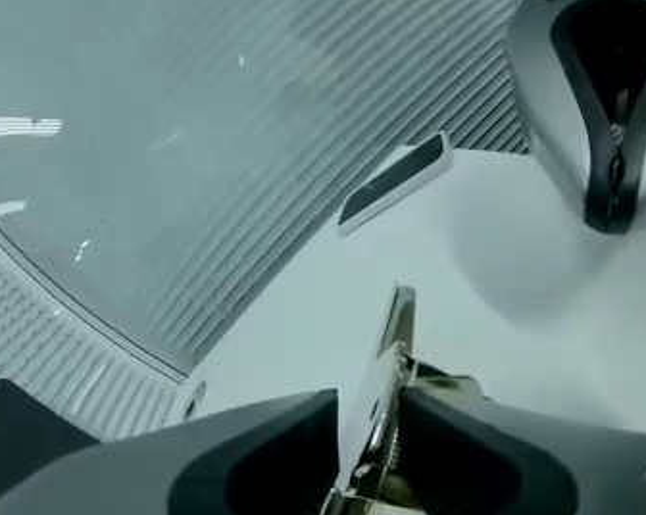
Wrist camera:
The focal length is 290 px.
Operator: How far from the camera would you say the surface at (600,289) is?
1. 0.370 meters
2. 0.192 meters
3. 0.099 meters
4. 0.051 meters
Robot: 3. 0.099 meters
Operator: Does the gap between the lens and the surface at (245,89) exceed 0.72 meters?
1. Yes
2. No
Robot: 2. No
Operator: In this picture, how far from the camera is the surface at (498,93)?
1. 2.798 meters
2. 0.393 meters
3. 0.756 meters
4. 1.454 meters
Robot: 2. 0.393 meters
Operator: For this image, determine the depth of the surface at (197,360).
1. 0.363 meters
2. 0.224 meters
3. 0.138 meters
4. 0.588 meters
Robot: 4. 0.588 meters
Operator: Looking at this photo, is the surface at (589,400) or the surface at (443,41) farther from where the picture was taken?
1. the surface at (443,41)
2. the surface at (589,400)
Robot: 1. the surface at (443,41)
Operator: What depth does the camera see the surface at (129,268) at?
1. 0.508 meters
2. 0.354 meters
3. 0.246 meters
4. 0.172 meters
Robot: 1. 0.508 meters
